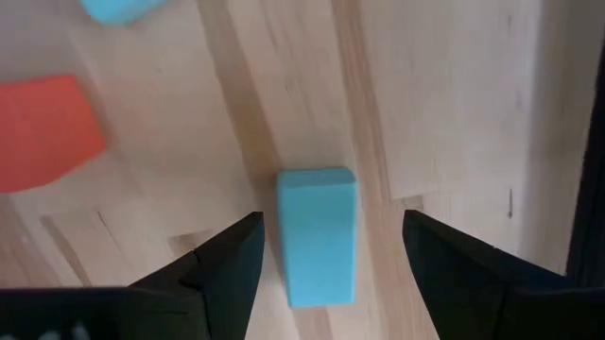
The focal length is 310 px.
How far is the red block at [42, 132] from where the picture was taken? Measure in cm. 8.8 cm
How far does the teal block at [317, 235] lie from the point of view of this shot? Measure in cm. 12.1 cm
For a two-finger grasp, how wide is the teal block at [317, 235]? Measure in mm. 30 mm
